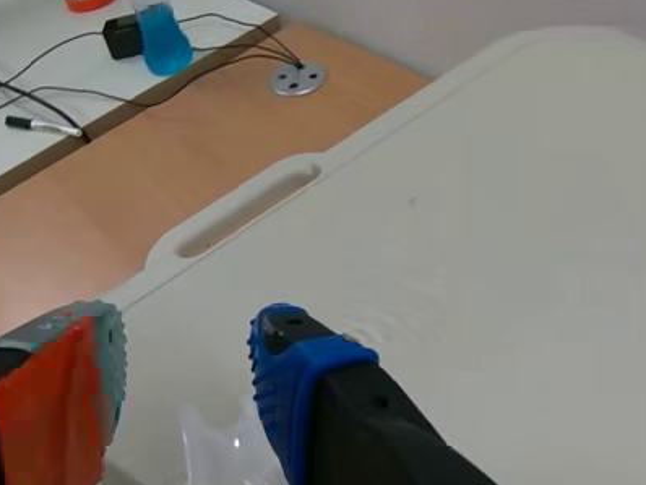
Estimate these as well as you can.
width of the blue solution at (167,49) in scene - 56 mm
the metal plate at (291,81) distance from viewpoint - 832 mm
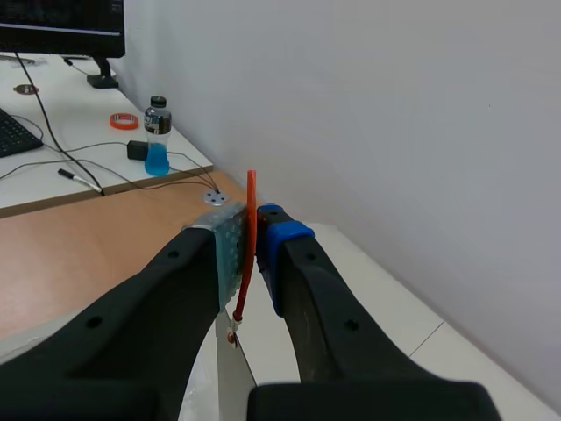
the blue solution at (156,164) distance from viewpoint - 978 mm
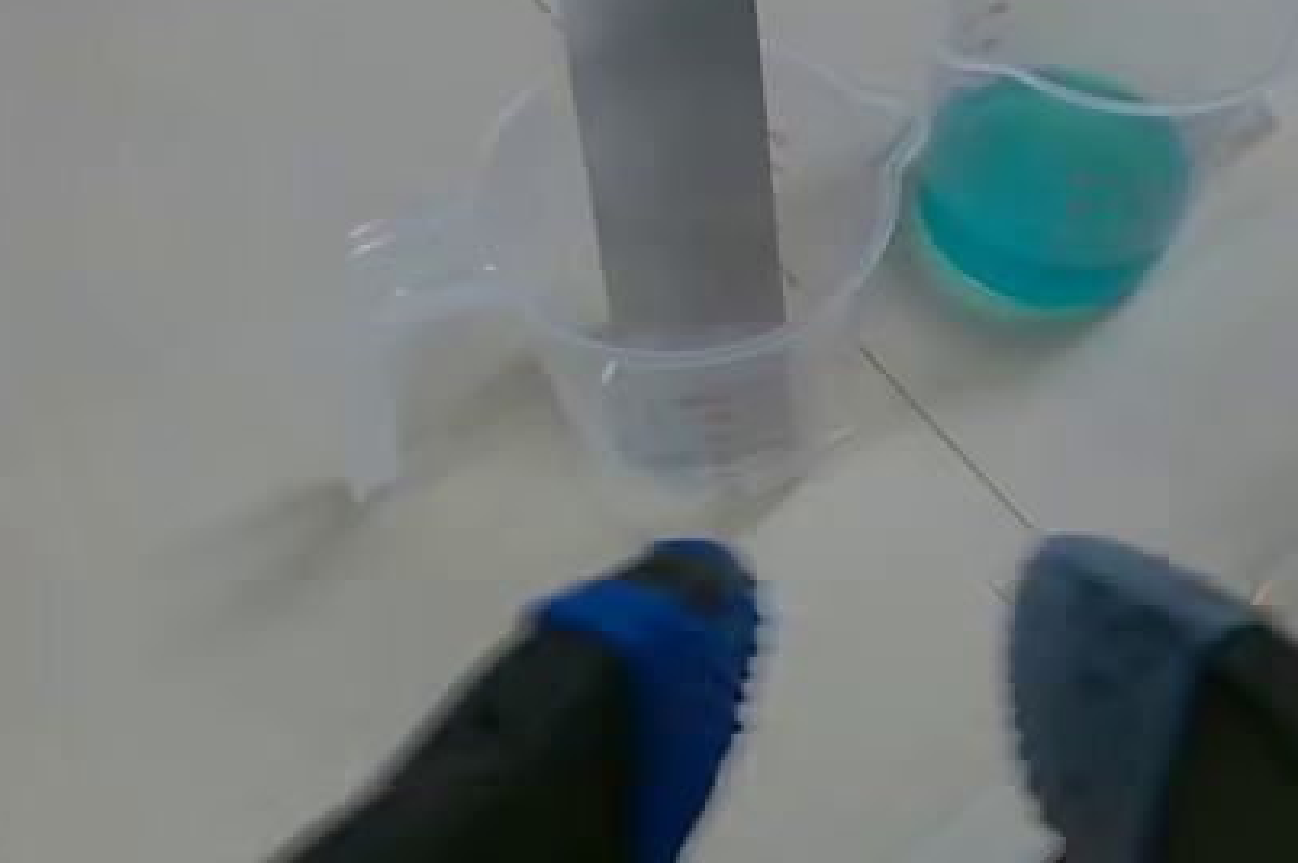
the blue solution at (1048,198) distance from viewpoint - 331 mm
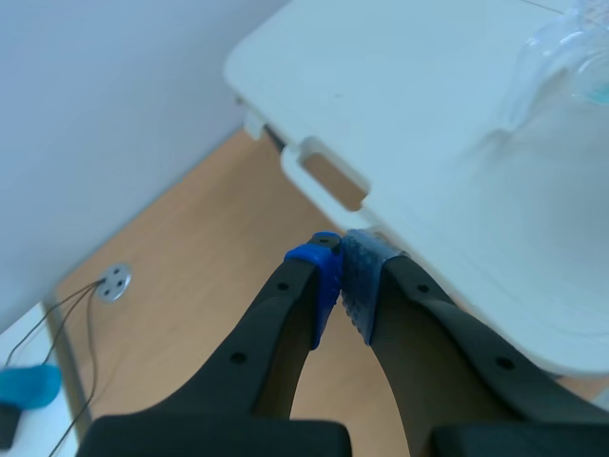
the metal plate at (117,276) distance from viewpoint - 683 mm
